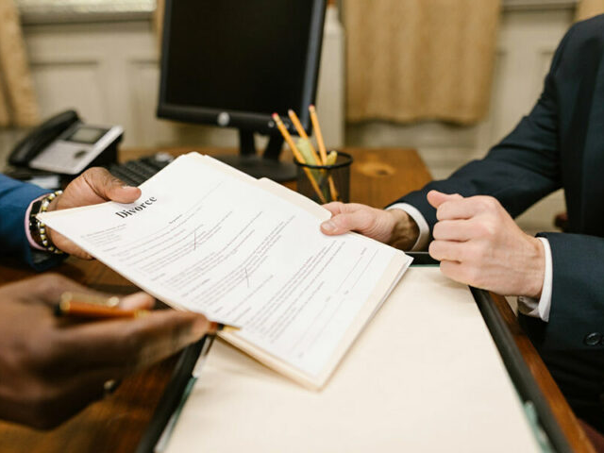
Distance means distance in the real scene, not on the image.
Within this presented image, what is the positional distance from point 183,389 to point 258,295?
0.36 feet

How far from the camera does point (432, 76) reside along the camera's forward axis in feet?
6.37

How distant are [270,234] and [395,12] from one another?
160 cm

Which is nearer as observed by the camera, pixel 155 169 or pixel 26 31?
pixel 155 169

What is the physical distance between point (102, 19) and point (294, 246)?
6.40 ft

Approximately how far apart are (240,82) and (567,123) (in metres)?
0.69

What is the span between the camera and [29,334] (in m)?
0.31

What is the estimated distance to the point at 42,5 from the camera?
2.06m

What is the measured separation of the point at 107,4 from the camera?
2.05 metres

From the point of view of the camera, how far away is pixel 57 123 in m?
1.19

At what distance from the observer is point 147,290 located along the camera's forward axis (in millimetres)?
420

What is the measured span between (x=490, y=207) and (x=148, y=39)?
193 cm

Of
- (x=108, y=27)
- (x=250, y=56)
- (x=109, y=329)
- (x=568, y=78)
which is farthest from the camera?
(x=108, y=27)

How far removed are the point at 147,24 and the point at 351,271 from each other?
6.32 ft

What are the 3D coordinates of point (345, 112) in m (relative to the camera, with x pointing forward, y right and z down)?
(2.05, 0.19, -0.49)

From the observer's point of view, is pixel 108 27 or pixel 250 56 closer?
pixel 250 56

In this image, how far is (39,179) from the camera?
3.39 ft

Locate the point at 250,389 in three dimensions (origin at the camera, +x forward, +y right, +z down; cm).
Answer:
(40, -4, 14)

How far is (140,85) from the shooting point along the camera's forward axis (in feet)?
7.03

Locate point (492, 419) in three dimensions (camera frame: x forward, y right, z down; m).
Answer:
(0.36, 0.14, 0.14)

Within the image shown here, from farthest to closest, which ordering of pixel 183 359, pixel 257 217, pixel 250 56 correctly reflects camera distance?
pixel 250 56 > pixel 257 217 > pixel 183 359

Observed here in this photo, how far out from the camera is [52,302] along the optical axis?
0.36m
